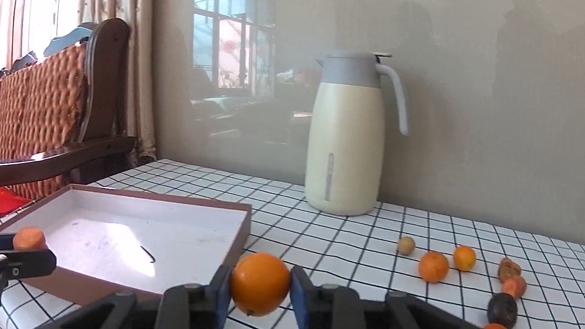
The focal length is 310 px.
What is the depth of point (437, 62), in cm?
46.6
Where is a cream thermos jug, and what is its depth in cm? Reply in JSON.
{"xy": [347, 136], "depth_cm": 46.4}
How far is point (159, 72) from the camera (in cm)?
78.2
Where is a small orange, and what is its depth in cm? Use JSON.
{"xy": [260, 278], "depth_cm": 11.8}
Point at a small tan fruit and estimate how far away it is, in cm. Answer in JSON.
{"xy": [407, 244], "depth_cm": 38.3}
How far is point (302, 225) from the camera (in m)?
0.478
